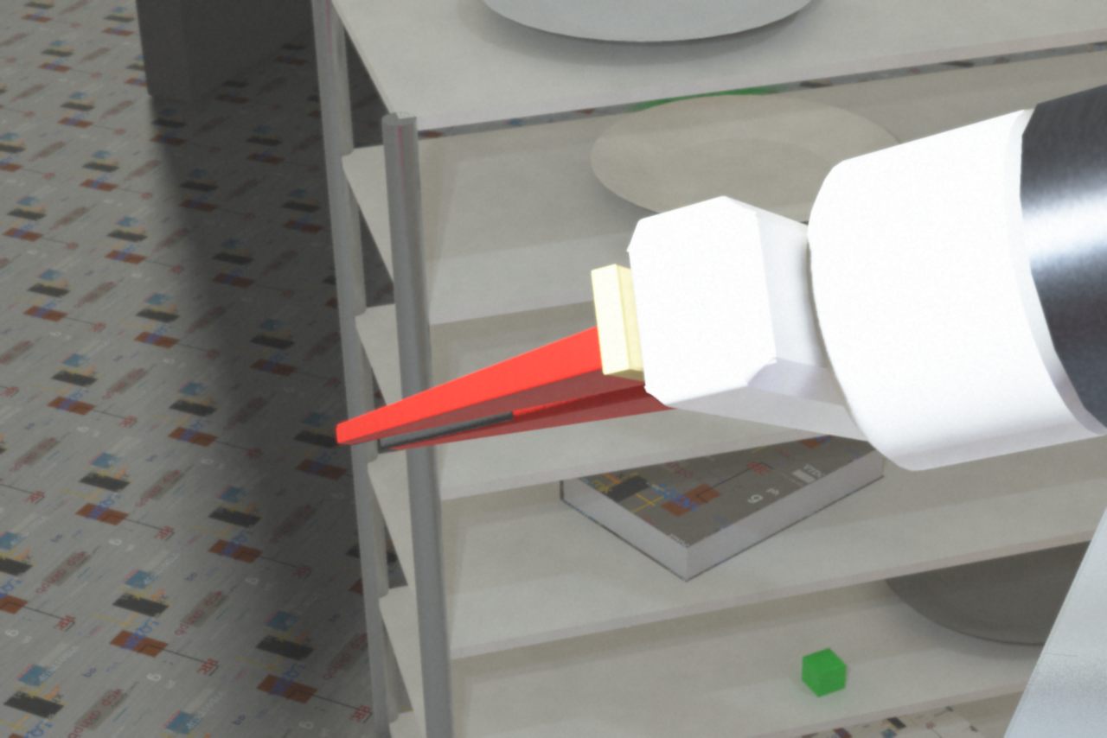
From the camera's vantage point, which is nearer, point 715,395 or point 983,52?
point 715,395

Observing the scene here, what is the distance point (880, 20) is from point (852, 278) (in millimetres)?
1033

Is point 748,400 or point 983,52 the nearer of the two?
point 748,400

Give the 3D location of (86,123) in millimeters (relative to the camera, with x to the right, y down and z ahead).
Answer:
(-670, -352, 2963)

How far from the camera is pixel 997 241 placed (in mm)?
347

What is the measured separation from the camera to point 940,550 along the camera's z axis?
152.8 centimetres

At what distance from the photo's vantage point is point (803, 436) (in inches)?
56.40

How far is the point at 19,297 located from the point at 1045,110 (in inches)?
89.25

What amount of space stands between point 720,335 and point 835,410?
0.141ft

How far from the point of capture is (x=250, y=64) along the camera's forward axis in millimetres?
3128

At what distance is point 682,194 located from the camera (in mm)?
1437

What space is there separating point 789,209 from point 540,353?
1032mm

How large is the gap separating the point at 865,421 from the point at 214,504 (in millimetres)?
1787

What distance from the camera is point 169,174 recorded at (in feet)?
9.191

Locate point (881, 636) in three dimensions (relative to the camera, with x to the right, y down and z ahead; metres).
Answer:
(0.263, 0.215, 1.658)

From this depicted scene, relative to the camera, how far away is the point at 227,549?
203.5cm

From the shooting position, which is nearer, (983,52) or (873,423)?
(873,423)

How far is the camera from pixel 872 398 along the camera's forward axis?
1.195ft

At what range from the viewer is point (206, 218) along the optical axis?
2.683 meters

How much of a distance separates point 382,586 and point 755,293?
1.386 meters

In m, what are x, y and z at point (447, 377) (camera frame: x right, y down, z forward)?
(-0.077, 0.006, 1.501)
